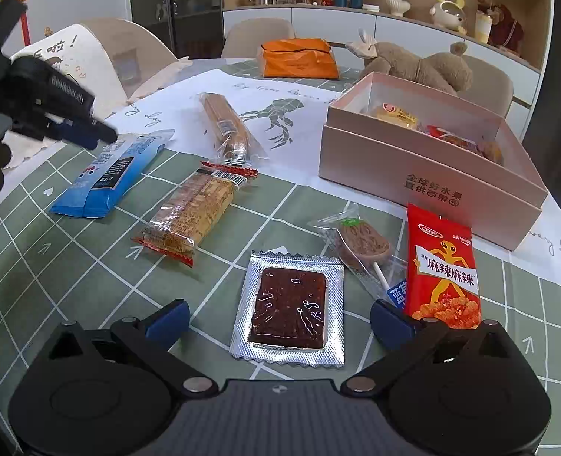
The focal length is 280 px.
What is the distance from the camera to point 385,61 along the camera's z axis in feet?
1.333

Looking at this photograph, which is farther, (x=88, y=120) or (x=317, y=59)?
(x=317, y=59)

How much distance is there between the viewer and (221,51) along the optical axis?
1.365 meters

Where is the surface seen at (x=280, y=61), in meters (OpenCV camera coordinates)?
(0.000, -0.331, 0.479)

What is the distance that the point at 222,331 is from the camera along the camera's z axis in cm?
14.2

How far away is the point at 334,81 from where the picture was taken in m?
0.493

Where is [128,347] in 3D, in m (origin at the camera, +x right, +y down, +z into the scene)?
(-0.042, 0.033, 0.063)

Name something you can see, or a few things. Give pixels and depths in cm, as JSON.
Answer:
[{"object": "green grid-patterned tablecloth", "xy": [72, 269], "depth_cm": 16.7}, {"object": "open pink cardboard box", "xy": [424, 173], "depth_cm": 18.9}, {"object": "dark brown slab", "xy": [289, 314], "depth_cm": 14.9}]

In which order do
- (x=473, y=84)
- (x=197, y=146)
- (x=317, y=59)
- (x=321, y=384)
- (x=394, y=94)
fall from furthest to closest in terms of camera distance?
1. (x=473, y=84)
2. (x=317, y=59)
3. (x=394, y=94)
4. (x=197, y=146)
5. (x=321, y=384)

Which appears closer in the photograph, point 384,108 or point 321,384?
point 321,384

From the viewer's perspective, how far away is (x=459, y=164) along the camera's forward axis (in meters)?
0.171

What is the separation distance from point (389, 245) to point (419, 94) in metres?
0.248

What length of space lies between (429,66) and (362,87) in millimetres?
252

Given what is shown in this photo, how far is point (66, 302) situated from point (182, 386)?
0.161 meters

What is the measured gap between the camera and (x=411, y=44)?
940 mm

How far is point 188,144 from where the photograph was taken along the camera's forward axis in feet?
0.959

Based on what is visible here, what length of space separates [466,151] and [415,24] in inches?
47.05

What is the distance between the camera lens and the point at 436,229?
0.610 ft
